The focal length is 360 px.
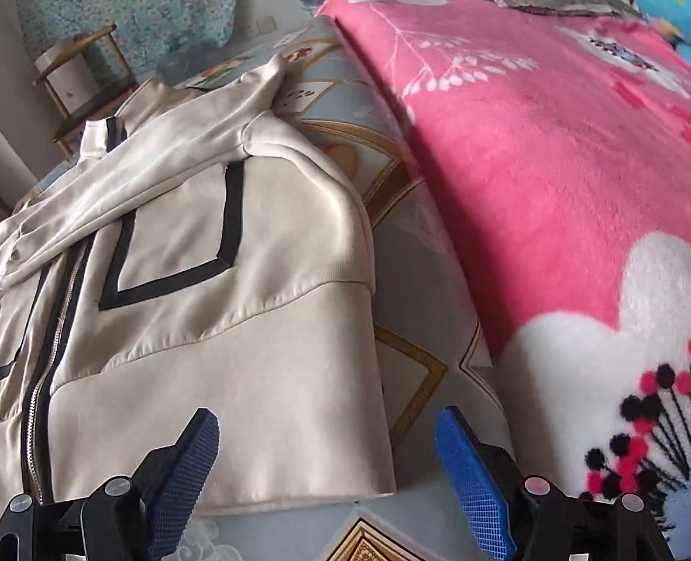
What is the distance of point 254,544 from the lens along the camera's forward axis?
0.12 meters

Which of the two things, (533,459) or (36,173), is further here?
(36,173)

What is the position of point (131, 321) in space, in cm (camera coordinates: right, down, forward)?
(-13.6, 2.3, 19.8)

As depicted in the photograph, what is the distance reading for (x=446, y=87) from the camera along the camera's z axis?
0.27 m

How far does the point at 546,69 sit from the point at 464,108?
0.14 meters

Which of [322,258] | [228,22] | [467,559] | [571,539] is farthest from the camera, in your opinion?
[228,22]

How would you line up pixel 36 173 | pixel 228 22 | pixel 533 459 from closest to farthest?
pixel 533 459 < pixel 36 173 < pixel 228 22

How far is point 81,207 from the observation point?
0.32 meters

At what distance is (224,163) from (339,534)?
0.27 metres

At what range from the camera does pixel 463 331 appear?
159 millimetres

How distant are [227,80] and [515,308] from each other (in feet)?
1.71

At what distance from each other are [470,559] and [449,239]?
0.538 feet

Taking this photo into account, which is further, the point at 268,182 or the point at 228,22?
the point at 228,22

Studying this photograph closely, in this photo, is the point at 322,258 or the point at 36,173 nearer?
the point at 322,258

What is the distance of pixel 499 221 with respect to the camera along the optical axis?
0.19m

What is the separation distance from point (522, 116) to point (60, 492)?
0.39 m

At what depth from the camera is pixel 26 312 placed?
24.5 centimetres

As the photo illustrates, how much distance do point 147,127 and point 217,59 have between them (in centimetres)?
167.8

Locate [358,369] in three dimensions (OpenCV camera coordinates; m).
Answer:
(0.006, 0.036, 0.144)

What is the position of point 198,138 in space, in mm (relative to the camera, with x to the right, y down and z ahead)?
(-131, -133, 290)

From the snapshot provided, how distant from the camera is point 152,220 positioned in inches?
10.32

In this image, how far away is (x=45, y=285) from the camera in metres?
0.25

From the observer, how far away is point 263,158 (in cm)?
26.9
